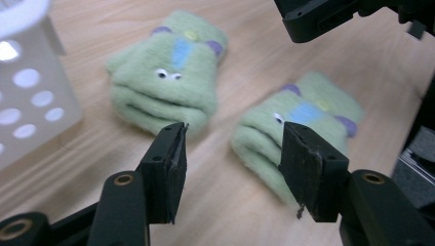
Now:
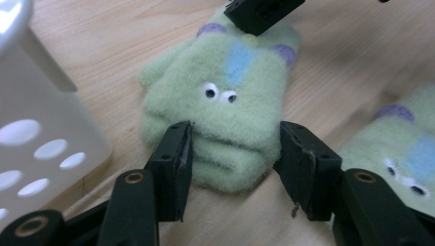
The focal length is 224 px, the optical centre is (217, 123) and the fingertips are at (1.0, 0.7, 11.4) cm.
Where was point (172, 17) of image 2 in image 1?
[131, 23]
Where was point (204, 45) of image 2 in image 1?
[155, 42]
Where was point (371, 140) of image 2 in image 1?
[269, 103]
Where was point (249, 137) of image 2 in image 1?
[192, 98]
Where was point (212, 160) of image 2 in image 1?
[168, 116]
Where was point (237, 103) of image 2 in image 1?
[181, 78]
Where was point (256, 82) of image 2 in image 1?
[194, 65]
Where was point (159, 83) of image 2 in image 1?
[123, 65]
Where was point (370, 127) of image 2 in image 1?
[271, 97]
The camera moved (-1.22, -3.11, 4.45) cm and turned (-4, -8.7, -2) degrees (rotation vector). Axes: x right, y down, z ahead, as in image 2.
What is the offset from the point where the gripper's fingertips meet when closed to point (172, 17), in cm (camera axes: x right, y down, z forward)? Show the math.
In image 1: (131, 23)
Lens distortion: small
Corrected for the turn = (131, 23) rotated by (4, 8.7, 2) degrees = (170, 6)
Parallax in y = 6 - 17 = -11 px
Pixels from centre = 6 - 123 = -117 px
Depth = (focal length * move down - pixels from centre * move ahead) / parallax = (224 * (-3.11) - (-117) * 4.45) / (-11) = (-696.64 - (-520.65)) / (-11) = -175.99 / (-11) = 16.0 cm
Right of the camera = (x - centre x) * depth / focal length = (172 - 217) * 16.0 / 224 = -3.2 cm
Down from the camera = (y - centre y) * depth / focal length = (17 - 123) * 16.0 / 224 = -7.6 cm
From the fingertips = (right, down, depth) - fingertips = (-3.2, -7.6, 16.0) - (1.0, 0.7, 11.4) = (-4.2, -8.3, 4.6) cm
Would the fingertips close on that exact spot? no
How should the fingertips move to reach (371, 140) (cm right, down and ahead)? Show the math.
In image 1: (269, 103)
Lens distortion: small
Corrected for the turn = (269, 103) rotated by (4, 8.7, 2) degrees = (308, 88)
Parallax in x = 308 - 371 = -63 px
Pixels from centre = 308 - 217 = 91 px
Depth = (focal length * move right - pixels from centre * move ahead) / parallax = (224 * (-1.22) - 91 * 4.45) / (-63) = (-273.28 - 404.95) / (-63) = -678.23 / (-63) = 10.8 cm
Right of the camera = (x - centre x) * depth / focal length = (371 - 217) * 10.8 / 224 = 7.4 cm
Down from the camera = (y - centre y) * depth / focal length = (140 - 123) * 10.8 / 224 = 0.8 cm
From the fingertips = (right, down, depth) - fingertips = (7.4, 0.8, 10.8) - (1.0, 0.7, 11.4) = (6.4, 0.1, -0.6) cm
Would the fingertips close on that exact spot? no
